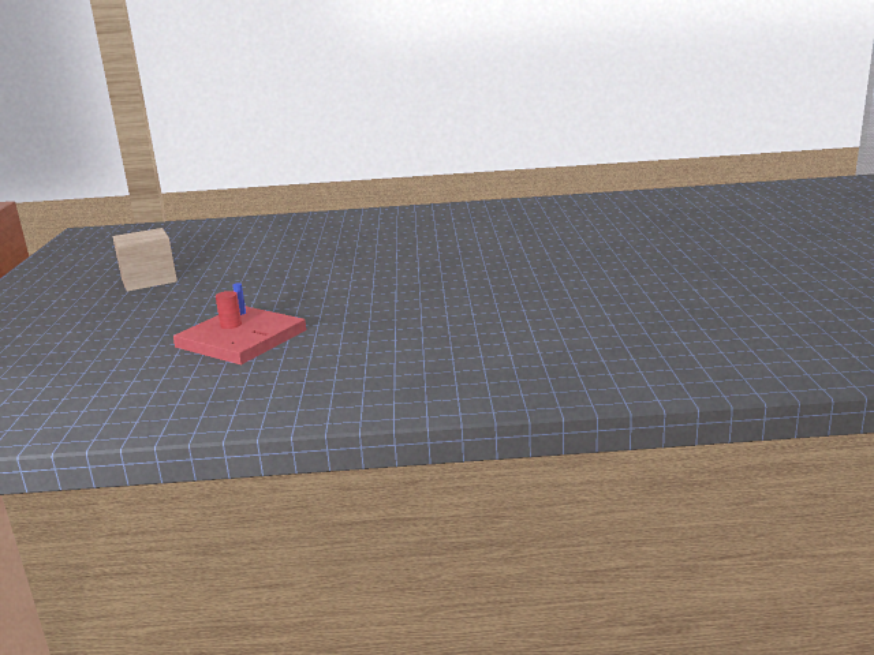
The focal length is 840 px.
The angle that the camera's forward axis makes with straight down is 67 degrees.
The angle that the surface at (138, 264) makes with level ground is 90 degrees.
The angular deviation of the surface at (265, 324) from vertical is 89 degrees.
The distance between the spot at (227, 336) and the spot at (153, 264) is 21.2 cm.
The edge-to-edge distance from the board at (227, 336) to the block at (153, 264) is 14.4 cm.
